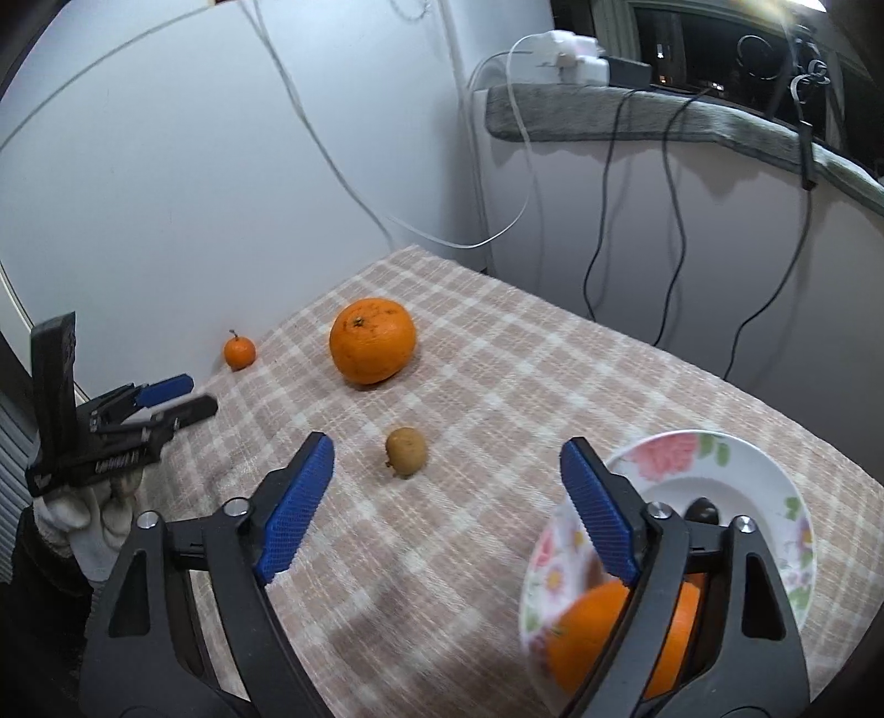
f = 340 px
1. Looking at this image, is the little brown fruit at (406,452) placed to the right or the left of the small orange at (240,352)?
right
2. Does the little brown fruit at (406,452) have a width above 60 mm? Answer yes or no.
no
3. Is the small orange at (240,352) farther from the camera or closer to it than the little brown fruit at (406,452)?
farther
